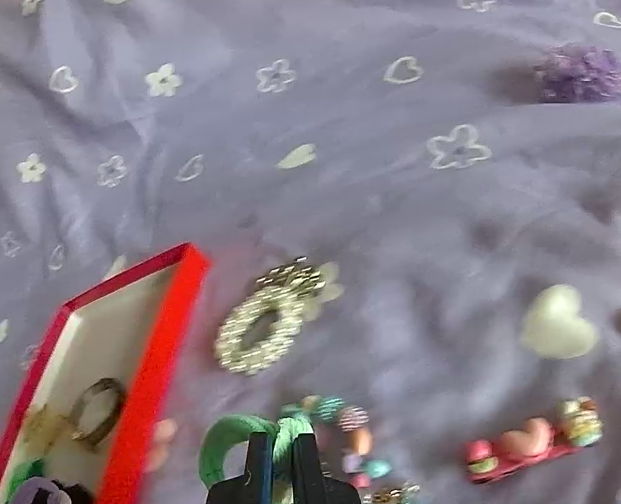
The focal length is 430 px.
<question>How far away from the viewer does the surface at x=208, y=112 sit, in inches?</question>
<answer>19.2 in</answer>
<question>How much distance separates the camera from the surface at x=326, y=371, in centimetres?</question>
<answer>22.1 cm</answer>
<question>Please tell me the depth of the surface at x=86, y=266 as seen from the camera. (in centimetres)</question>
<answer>48.4 cm</answer>
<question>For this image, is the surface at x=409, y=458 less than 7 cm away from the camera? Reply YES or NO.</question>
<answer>NO</answer>
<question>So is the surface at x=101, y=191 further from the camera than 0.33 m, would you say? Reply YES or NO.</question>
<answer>YES</answer>
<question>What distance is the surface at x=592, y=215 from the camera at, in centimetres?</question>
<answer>20.0 cm</answer>
